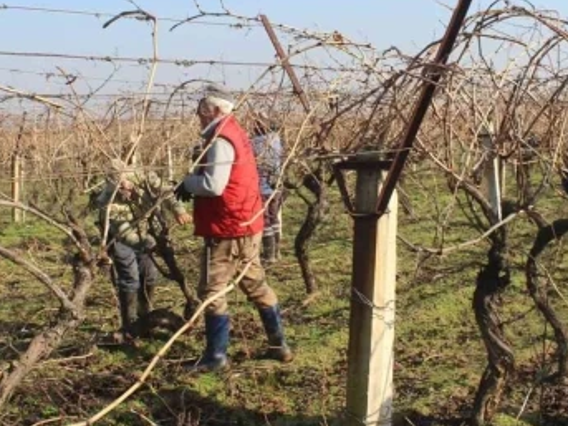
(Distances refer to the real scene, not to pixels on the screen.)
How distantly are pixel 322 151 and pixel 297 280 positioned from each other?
12.4 ft

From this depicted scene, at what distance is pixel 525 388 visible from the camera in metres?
4.38

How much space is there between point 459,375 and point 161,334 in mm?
1969

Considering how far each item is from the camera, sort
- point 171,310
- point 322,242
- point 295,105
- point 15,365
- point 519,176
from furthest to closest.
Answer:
point 322,242 > point 295,105 > point 171,310 > point 519,176 > point 15,365

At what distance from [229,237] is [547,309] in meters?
1.65

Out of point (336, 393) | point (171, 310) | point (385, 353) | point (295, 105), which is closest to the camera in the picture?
point (385, 353)

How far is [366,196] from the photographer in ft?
9.51

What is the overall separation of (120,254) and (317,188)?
184 cm

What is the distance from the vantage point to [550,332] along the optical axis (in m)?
5.29

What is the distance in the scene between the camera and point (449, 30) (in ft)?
8.36

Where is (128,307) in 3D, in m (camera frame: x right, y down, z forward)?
(-1.02, 0.61, 5.46)

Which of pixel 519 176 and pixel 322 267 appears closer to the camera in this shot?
pixel 519 176

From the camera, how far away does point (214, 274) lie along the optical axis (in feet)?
15.3

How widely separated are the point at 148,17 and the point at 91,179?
4461 mm

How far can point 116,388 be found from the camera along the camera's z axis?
467 cm

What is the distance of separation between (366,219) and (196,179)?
63.6 inches

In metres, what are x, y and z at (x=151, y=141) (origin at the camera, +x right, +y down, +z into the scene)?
(-1.29, -0.69, 8.03)

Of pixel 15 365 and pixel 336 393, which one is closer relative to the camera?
pixel 15 365

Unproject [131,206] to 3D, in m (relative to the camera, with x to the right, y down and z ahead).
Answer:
(-0.90, -0.04, 4.89)

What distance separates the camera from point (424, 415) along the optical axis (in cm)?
413

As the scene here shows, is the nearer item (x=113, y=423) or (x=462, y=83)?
(x=462, y=83)

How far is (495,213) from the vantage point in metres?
3.52

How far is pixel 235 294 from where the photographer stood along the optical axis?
6.15 meters
